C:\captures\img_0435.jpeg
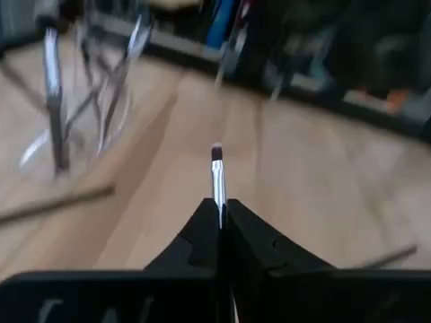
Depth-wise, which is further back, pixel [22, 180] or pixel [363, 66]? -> Pixel [363, 66]
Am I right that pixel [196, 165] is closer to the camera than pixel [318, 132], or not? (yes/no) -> Yes
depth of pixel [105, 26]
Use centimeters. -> 59.0 centimetres
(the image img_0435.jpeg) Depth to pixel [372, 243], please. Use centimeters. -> 29.5 centimetres
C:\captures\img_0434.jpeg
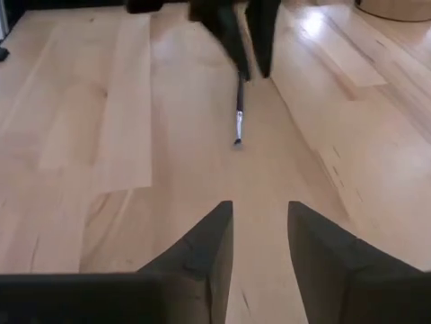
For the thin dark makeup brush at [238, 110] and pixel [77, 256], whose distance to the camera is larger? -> The thin dark makeup brush at [238, 110]
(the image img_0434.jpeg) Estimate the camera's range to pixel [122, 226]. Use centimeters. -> 20.8 centimetres
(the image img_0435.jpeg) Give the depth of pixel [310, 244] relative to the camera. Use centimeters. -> 26.8 centimetres
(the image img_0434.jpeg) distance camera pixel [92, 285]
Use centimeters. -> 3.5 centimetres
